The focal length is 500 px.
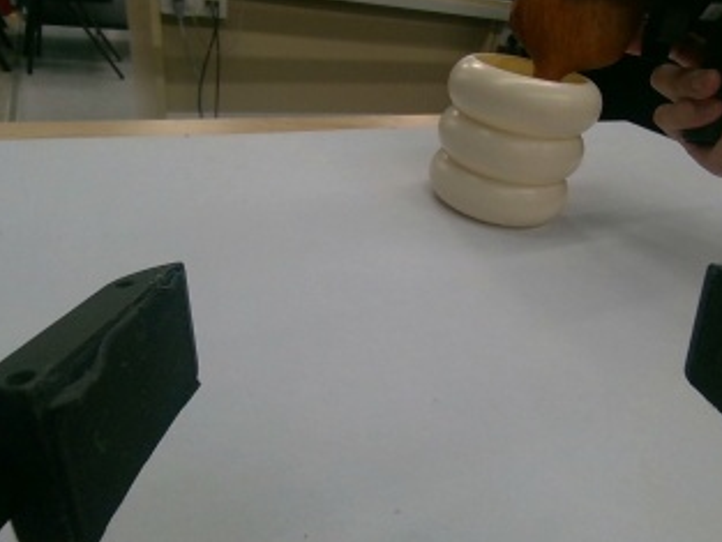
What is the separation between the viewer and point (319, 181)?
0.378 meters

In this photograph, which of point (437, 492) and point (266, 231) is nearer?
point (437, 492)

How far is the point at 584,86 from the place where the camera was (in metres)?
0.308

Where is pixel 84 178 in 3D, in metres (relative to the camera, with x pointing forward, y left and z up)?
(0.329, 0.177, 0.059)

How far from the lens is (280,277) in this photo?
26.8 cm

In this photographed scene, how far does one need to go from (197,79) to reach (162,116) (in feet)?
0.509

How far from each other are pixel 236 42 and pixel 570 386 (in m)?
1.521

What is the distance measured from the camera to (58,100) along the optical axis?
8.154 feet

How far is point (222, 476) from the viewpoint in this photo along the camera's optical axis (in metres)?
0.169

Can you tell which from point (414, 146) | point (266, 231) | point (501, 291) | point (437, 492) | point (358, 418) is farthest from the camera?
point (414, 146)

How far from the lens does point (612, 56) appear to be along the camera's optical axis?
0.318m

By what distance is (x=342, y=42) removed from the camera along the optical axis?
5.302 feet

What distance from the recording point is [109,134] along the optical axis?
17.16 inches

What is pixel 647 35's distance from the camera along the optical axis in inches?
12.55

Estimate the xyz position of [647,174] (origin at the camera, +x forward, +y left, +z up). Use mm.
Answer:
(503, -298, 101)

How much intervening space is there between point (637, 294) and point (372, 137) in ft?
0.918

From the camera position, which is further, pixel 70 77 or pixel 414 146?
pixel 70 77

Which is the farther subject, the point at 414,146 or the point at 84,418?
the point at 414,146

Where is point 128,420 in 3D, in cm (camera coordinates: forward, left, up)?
(7.2, 3.3, -2.1)

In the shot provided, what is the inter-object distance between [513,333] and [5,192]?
0.301 m

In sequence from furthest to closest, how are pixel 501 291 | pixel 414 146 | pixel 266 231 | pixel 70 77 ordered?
1. pixel 70 77
2. pixel 414 146
3. pixel 266 231
4. pixel 501 291

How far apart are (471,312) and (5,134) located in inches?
15.46

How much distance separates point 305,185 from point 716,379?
312 millimetres
